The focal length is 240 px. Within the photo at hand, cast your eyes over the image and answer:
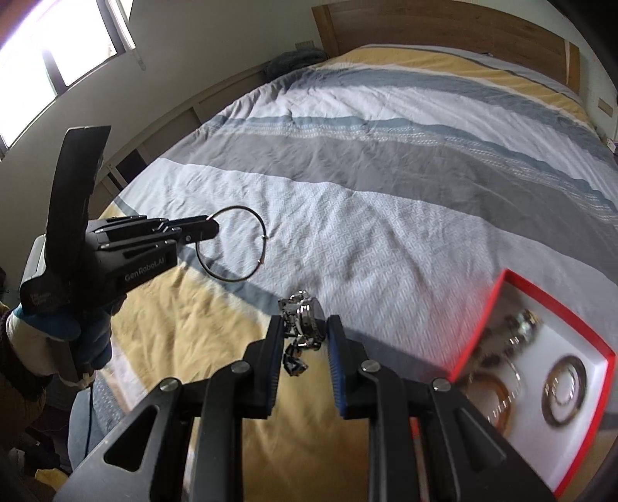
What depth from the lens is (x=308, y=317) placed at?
4.50 inches

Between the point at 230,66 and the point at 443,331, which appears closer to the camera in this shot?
the point at 443,331

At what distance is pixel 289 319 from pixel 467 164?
356 mm

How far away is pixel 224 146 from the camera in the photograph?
525 mm

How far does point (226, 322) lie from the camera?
0.24 metres

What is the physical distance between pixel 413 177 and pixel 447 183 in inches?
1.97

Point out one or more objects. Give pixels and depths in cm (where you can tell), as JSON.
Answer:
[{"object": "jewelry box", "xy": [602, 370]}, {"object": "watch", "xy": [305, 312], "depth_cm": 11.5}]

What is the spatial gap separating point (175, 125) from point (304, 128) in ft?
3.63

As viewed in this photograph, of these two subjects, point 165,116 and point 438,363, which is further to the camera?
point 165,116

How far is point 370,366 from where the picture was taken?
0.253 ft

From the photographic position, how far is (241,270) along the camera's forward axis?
281 millimetres

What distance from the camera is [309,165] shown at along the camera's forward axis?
379 millimetres

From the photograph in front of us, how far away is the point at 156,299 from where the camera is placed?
28.5 cm

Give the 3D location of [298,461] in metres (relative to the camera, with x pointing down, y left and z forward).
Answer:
(0.165, 0.006, 0.142)

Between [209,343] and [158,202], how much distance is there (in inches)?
14.56

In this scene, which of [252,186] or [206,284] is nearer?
[206,284]

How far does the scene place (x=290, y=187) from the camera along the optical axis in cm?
35.3

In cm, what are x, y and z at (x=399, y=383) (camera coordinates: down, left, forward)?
(4.1, -3.1, 6.7)
